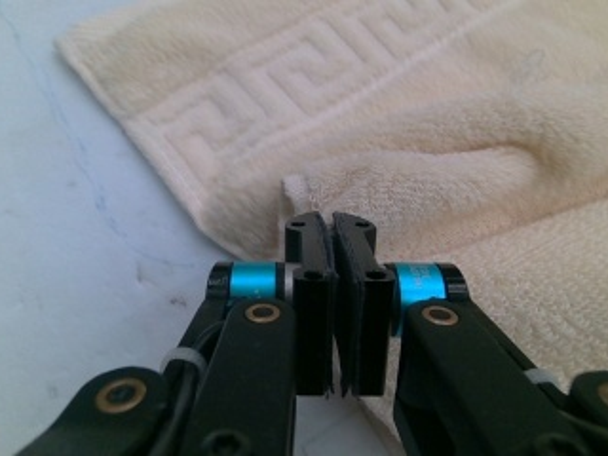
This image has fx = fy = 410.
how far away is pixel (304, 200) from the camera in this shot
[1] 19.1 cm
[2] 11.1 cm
[2]
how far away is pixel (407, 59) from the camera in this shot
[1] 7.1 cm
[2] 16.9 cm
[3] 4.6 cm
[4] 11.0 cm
[2]
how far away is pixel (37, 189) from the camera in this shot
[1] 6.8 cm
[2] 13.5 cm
[2]
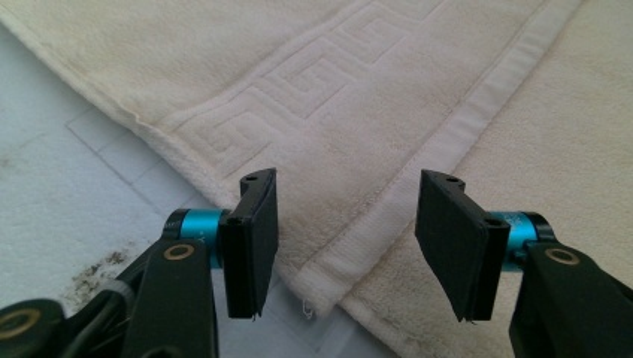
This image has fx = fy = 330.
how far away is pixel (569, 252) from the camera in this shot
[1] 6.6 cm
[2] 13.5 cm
[1]
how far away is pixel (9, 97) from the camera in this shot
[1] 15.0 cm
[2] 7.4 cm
[1]
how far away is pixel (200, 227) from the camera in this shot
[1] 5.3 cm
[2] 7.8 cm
[2]
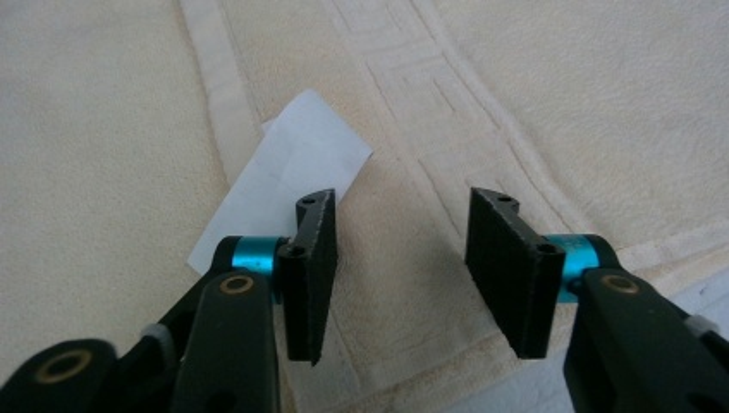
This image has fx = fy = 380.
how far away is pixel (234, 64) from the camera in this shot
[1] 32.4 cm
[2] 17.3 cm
[2]
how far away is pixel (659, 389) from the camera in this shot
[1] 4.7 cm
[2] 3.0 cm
[1]
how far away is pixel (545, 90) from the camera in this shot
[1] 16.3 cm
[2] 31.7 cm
[1]
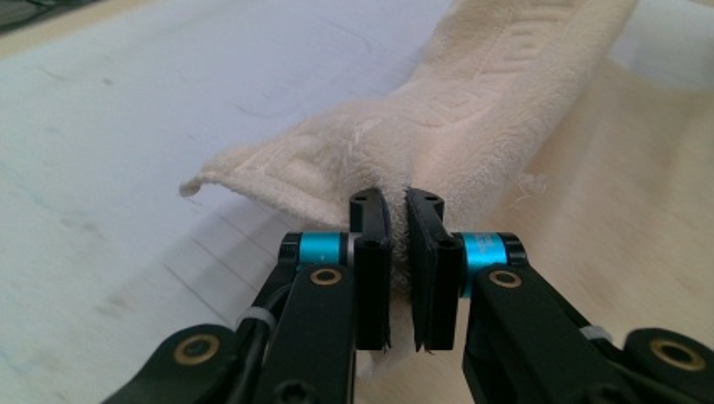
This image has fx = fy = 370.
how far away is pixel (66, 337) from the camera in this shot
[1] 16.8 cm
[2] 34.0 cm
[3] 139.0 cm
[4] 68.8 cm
[1]
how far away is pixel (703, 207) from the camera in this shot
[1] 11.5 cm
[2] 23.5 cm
[2]
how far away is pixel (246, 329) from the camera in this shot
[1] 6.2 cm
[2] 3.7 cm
[1]
